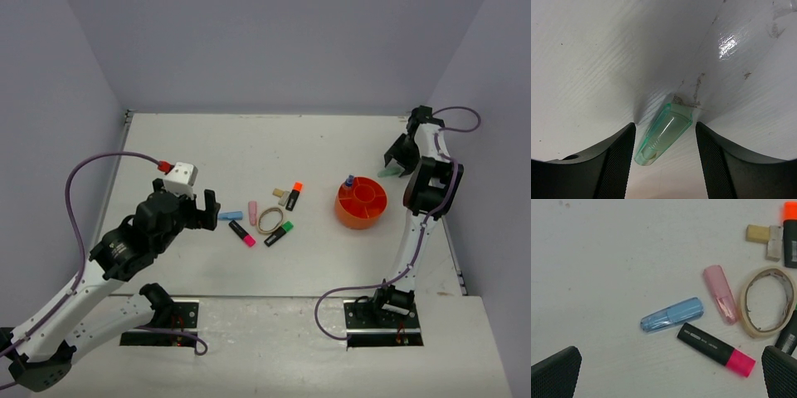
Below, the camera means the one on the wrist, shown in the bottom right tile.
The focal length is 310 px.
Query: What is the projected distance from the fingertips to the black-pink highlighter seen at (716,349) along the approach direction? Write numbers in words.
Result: fifteen centimetres
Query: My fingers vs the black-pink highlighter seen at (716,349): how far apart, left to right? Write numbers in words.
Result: five centimetres right
